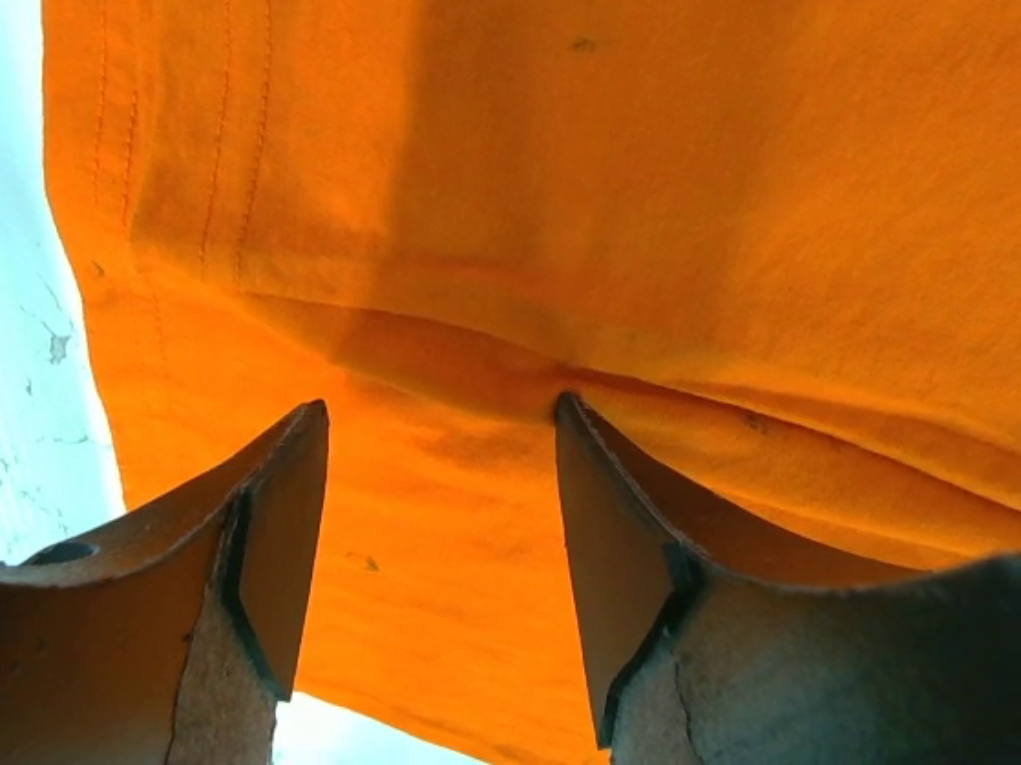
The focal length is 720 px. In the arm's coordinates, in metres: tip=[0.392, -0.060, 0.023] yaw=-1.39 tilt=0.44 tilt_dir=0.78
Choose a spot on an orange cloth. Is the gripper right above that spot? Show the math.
Orange cloth: at (430, 161)
Spot straight below the gripper: (444, 407)
Gap right in the picture: about -0.003 m
Gap up in the picture: about 0.052 m
Picture right, in the arm's axes = (cos(yaw), sin(yaw)) = (cos(-1.39), sin(-1.39)) = (0.180, -0.984)
Picture up, in the arm's axes = (-sin(yaw), cos(yaw)) = (0.984, 0.180)
Move = gap right * picture right + gap up * picture up = -0.003 * (0.180, -0.984) + 0.052 * (0.984, 0.180) = (0.051, 0.012) m
New position = tip + move = (0.392, -0.060) + (0.051, 0.012) = (0.443, -0.048) m
Length of the move = sqrt(0.051^2 + 0.012^2) = 0.052 m
Lined up (within 0.02 m)? 0.052 >= 0.02, so no
